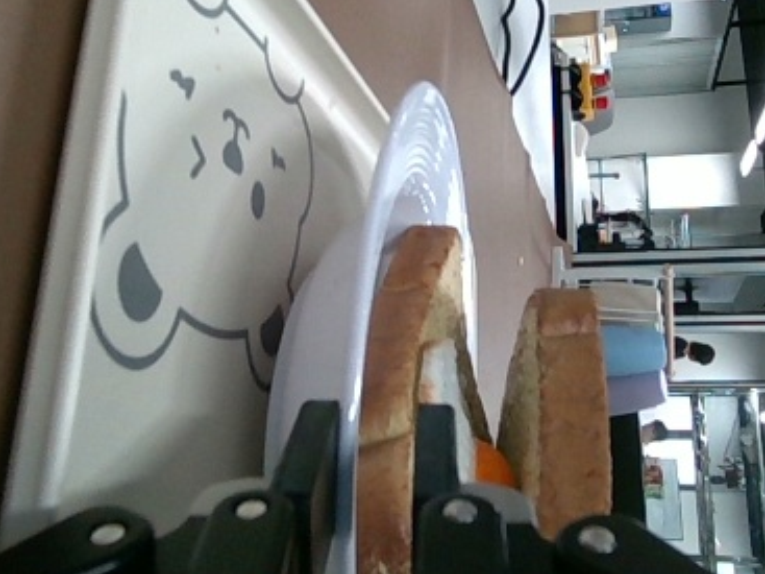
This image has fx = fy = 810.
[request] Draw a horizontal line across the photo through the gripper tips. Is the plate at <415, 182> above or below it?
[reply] Above
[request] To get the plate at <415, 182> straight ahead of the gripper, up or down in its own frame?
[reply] Up
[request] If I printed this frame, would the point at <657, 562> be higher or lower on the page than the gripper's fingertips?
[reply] Lower
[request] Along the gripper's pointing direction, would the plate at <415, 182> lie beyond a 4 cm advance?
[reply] Yes
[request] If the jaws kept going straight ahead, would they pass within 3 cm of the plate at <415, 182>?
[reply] No
